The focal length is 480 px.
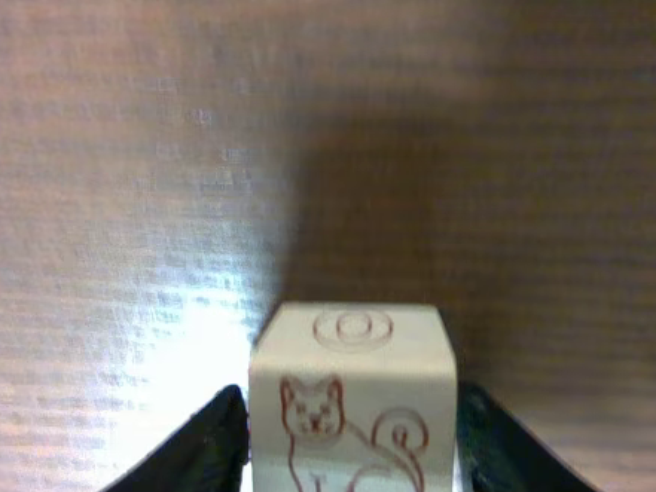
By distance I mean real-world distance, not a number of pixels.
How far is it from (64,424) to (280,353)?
67 mm

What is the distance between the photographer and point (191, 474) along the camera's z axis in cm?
6.5

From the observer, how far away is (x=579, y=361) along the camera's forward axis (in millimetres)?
95

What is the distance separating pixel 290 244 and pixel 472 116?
0.04m

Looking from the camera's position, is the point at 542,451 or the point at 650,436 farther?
the point at 650,436

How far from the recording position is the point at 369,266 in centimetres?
9.6

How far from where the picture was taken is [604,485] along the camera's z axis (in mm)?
99

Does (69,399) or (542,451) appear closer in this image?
(542,451)

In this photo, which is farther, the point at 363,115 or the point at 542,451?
the point at 363,115

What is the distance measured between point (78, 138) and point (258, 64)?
3.9 centimetres

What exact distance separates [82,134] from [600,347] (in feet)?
0.37

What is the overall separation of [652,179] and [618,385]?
4.2 centimetres

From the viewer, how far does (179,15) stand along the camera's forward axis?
92mm

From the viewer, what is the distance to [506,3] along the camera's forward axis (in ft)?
0.28

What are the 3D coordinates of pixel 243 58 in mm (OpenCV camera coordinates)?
(-16, -35, 92)

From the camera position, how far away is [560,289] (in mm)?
93

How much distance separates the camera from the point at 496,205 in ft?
0.30

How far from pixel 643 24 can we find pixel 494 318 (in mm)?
60

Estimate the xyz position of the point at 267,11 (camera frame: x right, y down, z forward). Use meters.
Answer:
(-0.011, -0.044, 0.090)

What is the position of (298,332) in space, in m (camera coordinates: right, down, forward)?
(-0.005, 0.014, 0.080)

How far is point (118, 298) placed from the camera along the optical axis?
10.2 cm
